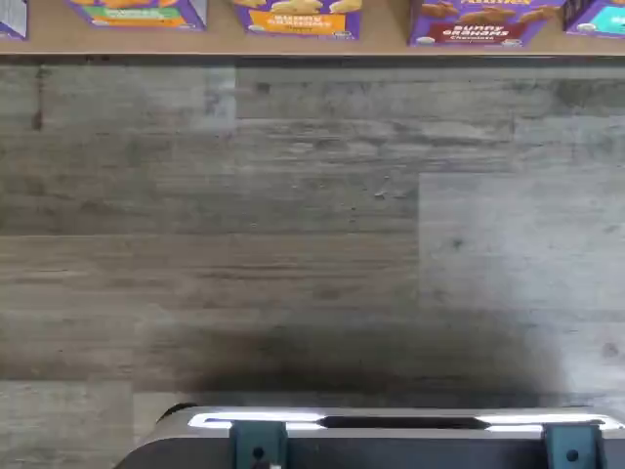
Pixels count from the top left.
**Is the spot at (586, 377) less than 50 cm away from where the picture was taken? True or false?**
False

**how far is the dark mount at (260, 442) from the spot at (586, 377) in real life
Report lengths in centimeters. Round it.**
I get 52 cm.

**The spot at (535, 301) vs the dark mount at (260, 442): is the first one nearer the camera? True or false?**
False

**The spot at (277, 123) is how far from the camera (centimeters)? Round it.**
Around 79 cm.

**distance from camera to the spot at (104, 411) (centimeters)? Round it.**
It's about 80 cm away.

